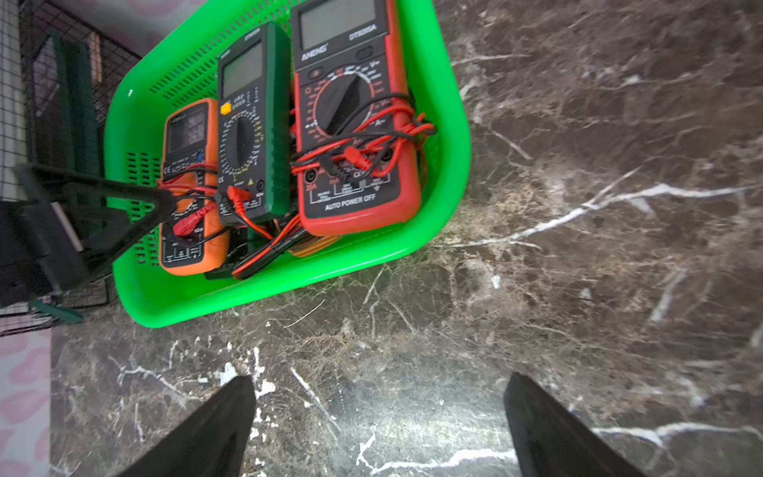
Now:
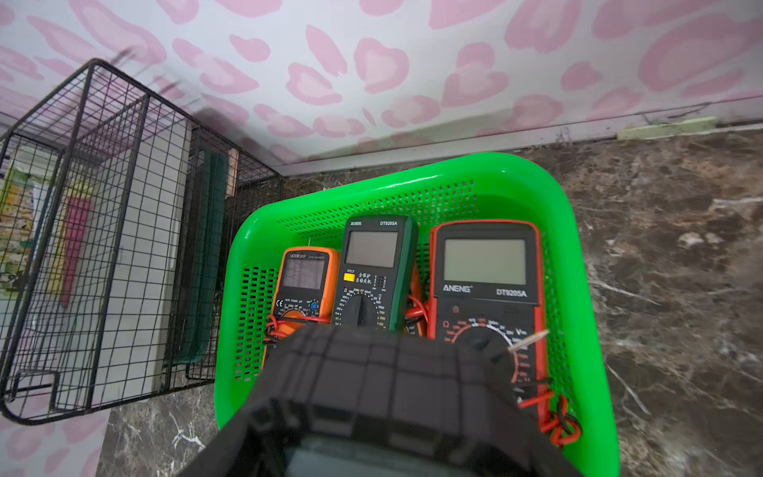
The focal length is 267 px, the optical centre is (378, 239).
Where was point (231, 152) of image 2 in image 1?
[90, 37]
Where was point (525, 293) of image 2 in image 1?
[375, 26]
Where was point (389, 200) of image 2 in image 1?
[252, 17]
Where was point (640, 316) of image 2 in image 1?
[515, 73]
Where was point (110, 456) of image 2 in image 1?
[60, 423]
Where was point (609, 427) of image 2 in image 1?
[458, 111]
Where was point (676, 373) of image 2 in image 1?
[549, 112]
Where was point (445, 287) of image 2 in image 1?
[303, 57]
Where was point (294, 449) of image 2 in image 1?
moved
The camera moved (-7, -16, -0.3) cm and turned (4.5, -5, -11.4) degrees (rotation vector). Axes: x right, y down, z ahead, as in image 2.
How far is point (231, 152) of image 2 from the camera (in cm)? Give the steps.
Same point in image 1: (90, 37)
Lens distortion: small, but non-square pixels can throw off triangulation
Depth ~ 39.4 cm
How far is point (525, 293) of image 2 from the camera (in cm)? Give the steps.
Same point in image 1: (375, 26)
Lens distortion: small, but non-square pixels can throw off triangulation
Depth ~ 20.2 cm
